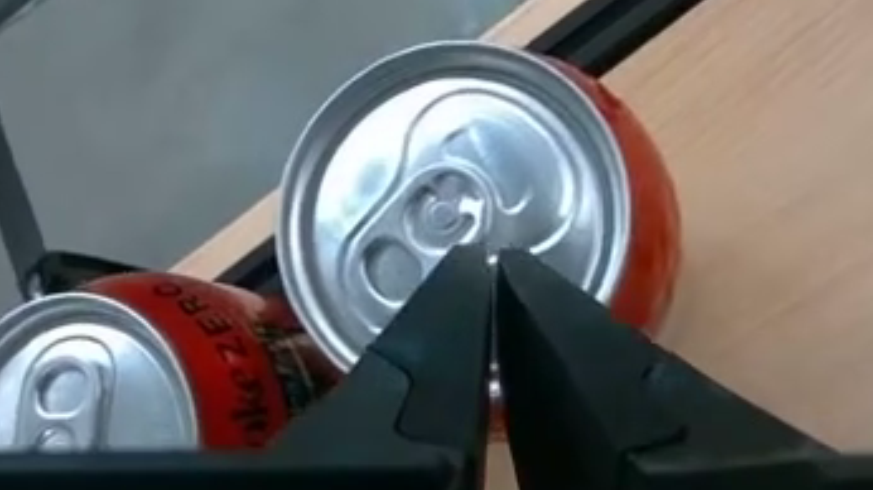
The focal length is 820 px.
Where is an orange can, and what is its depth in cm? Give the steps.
Position in the image: (473, 218)
Edges: (275, 220), (666, 170)
Span in the image = √((666 − 275)² + (220 − 170)²) = 394 px
Actual span ≈ 5.9 cm
Distance = focal length × actual span ÷ span in the image = 820 × 5.9 ÷ 394 = 12.3 cm
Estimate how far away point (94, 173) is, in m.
1.40
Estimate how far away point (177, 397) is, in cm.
12.5
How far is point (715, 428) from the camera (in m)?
0.06
